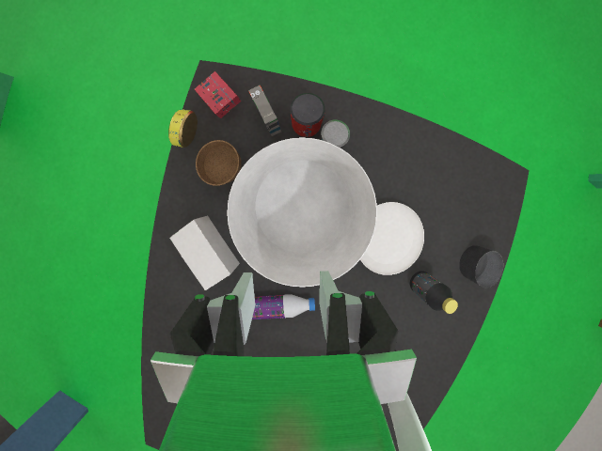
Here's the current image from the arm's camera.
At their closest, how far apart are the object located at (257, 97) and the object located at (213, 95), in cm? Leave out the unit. 4.5
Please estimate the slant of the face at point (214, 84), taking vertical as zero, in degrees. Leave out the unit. 90
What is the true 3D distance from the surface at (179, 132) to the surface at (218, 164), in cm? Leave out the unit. 12.2
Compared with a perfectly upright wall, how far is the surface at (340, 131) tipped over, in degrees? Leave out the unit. 90
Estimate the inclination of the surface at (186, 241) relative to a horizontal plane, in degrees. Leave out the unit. 0
